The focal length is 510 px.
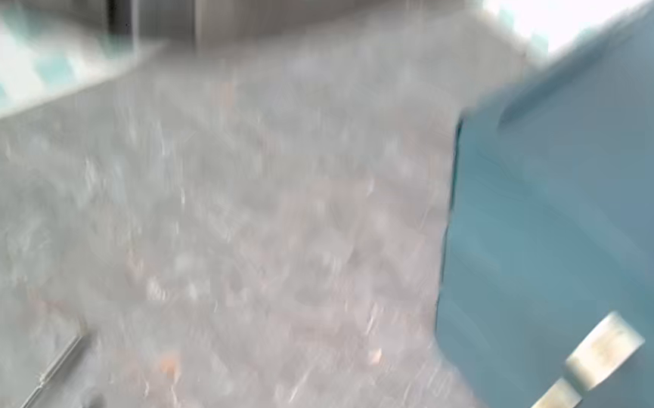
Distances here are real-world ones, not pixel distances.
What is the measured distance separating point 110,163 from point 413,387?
0.326 m

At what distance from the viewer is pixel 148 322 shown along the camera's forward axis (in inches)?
16.57

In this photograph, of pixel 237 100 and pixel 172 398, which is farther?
pixel 237 100

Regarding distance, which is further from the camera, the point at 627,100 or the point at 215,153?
the point at 215,153

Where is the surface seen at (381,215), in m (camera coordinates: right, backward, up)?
(0.051, -0.452, -0.009)

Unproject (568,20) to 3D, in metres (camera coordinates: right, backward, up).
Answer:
(0.277, -0.532, 0.199)

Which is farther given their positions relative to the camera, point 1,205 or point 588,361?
point 1,205

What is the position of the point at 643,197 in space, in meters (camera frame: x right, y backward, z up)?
(0.120, -0.171, 0.002)

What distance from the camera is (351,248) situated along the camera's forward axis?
0.437 metres

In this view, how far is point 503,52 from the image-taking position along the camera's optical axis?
564 mm

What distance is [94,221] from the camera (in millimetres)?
480

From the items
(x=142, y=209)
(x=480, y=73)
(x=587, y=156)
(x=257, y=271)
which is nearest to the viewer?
(x=587, y=156)

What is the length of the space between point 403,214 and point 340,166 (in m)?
0.077

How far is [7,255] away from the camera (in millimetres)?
467

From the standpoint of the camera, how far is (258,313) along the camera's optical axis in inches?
16.30

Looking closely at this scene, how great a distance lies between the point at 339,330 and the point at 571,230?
0.811 ft

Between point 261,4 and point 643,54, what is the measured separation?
0.203 meters

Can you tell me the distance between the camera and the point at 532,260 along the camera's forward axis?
0.209 metres

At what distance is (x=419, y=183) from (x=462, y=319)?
18.3cm

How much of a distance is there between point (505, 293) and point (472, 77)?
1.173 feet

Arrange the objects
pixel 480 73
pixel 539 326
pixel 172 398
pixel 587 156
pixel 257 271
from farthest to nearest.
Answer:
pixel 480 73
pixel 257 271
pixel 172 398
pixel 539 326
pixel 587 156

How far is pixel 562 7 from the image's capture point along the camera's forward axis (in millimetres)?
532

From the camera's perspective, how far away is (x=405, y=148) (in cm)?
49.5
